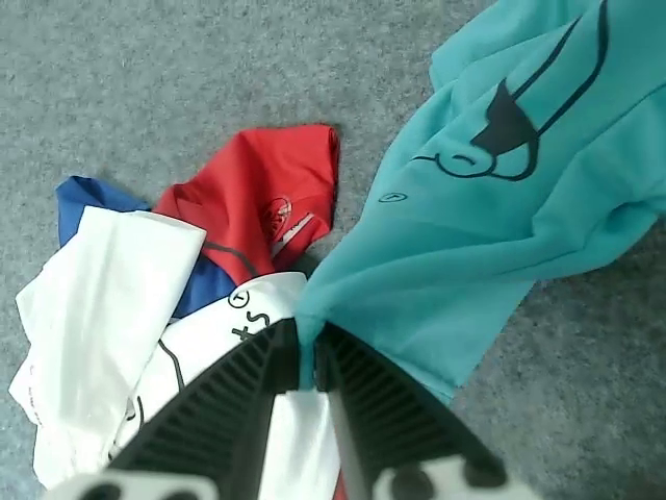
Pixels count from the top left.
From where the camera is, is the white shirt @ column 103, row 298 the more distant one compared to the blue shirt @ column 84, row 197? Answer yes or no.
no
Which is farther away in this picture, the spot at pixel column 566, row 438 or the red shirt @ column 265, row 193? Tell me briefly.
The red shirt @ column 265, row 193 is deeper.
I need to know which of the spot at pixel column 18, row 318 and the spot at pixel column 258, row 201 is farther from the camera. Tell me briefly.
My answer is the spot at pixel column 18, row 318.
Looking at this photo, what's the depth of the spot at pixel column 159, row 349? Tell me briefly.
The camera is 25.0 cm from the spot at pixel column 159, row 349.
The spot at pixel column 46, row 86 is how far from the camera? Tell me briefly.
Approximately 39.1 cm.
